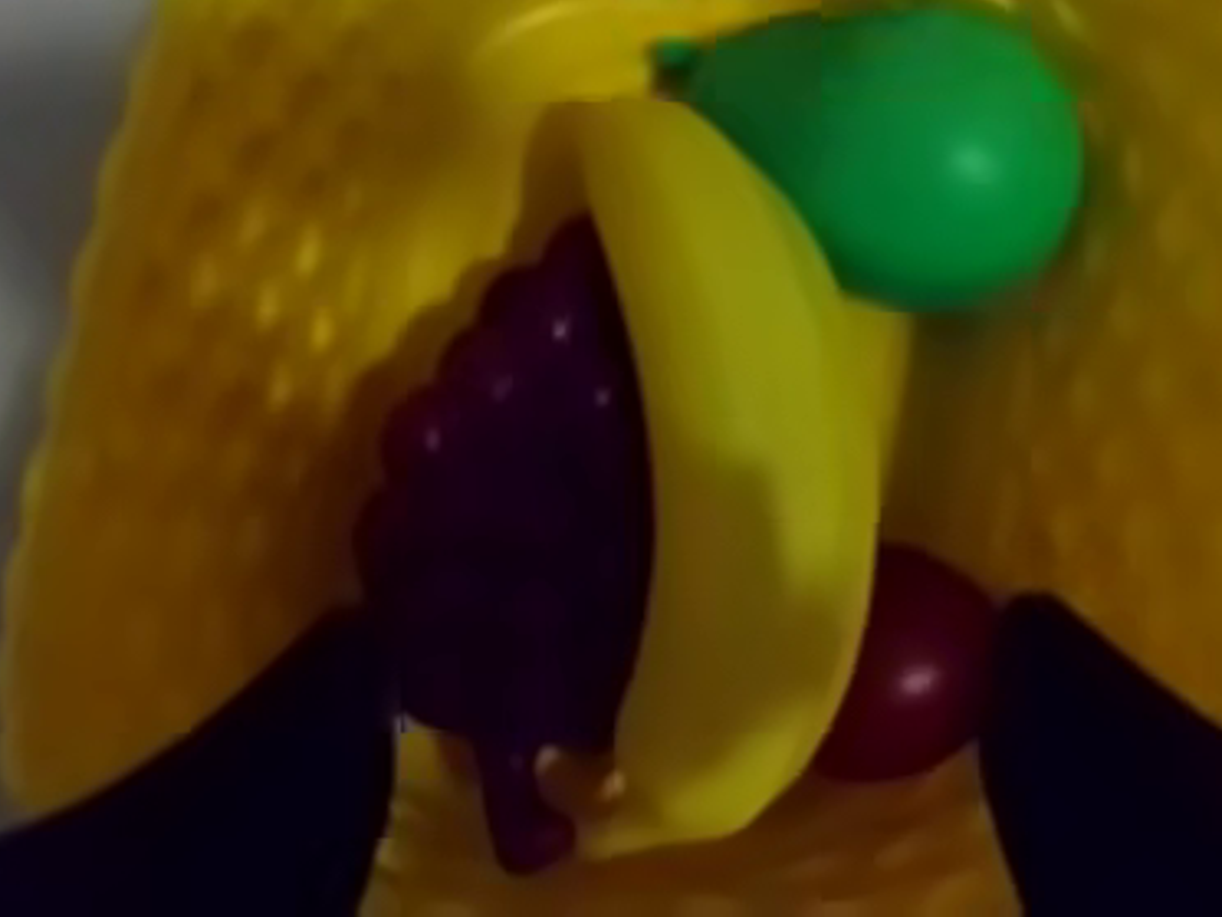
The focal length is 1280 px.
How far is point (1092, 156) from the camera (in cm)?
25.9
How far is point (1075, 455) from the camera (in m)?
0.252
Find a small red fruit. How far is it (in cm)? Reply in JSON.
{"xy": [914, 672], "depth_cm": 24.1}
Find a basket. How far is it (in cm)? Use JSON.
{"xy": [1141, 80], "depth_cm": 24.4}
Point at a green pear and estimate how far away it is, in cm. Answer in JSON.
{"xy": [924, 146], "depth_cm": 24.2}
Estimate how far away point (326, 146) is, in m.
0.247
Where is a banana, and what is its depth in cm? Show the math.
Pixel: (727, 442)
Opposite edges: (732, 150), (745, 827)
Size in the image = √((745 - 732)² + (827 - 150)²) = 677 px
True size ≈ 12.5 cm
Depth = focal length × true size / size in the image = 1280 × 12.5 / 677 = 23.6 cm
